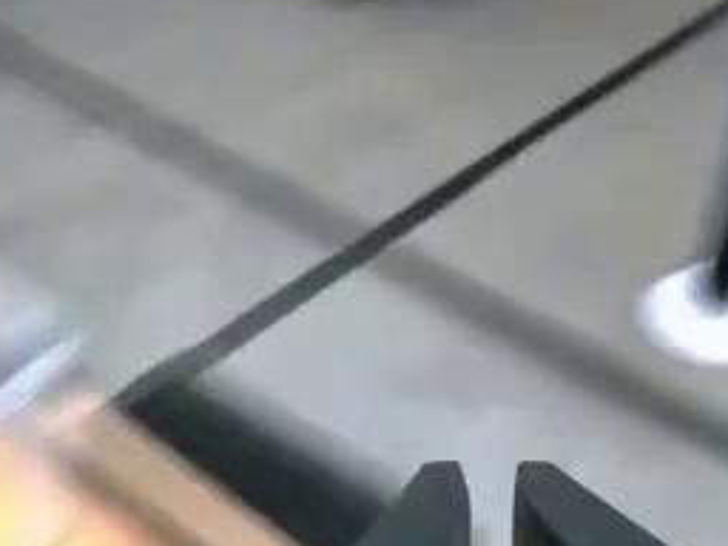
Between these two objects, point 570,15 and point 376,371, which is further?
point 570,15

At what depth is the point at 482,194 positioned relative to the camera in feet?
7.83

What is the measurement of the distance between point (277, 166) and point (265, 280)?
483mm

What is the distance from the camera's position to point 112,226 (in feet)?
7.62

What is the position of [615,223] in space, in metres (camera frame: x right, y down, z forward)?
(0.625, -0.122, 2.276)

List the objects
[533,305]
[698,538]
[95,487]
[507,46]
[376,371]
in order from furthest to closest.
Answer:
[507,46] > [533,305] > [376,371] > [698,538] > [95,487]

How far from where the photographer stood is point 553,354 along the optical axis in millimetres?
1923

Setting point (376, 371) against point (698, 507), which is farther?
point (376, 371)

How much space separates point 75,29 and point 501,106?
1.46 m

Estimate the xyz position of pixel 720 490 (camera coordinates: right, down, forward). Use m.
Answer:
(0.654, 0.397, 1.628)

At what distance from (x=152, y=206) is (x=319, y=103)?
0.65 meters

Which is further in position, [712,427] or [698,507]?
[712,427]

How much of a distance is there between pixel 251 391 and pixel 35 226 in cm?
82.2

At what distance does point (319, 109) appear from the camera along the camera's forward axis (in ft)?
9.01

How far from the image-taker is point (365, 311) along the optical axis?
2045 mm

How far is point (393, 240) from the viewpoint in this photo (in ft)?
7.36

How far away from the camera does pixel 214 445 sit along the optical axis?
1.06 metres

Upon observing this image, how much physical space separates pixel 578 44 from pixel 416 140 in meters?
0.81

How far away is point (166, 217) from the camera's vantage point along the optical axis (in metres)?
2.34

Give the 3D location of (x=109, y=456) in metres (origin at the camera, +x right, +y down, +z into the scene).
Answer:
(-0.174, 0.126, 0.637)

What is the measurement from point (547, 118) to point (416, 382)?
44.83 inches

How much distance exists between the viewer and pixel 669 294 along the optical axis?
6.682ft

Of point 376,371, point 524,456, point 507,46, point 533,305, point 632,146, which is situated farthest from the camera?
point 507,46
